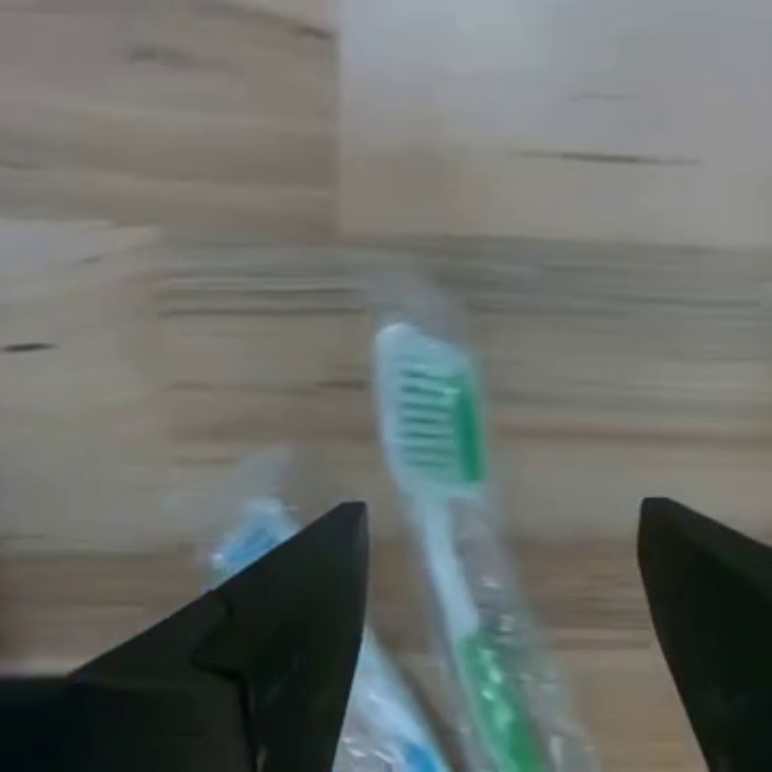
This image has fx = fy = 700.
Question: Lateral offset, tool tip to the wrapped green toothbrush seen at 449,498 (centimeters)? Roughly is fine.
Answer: 1 cm left

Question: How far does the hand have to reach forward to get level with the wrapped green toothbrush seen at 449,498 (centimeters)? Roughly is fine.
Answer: 2 cm

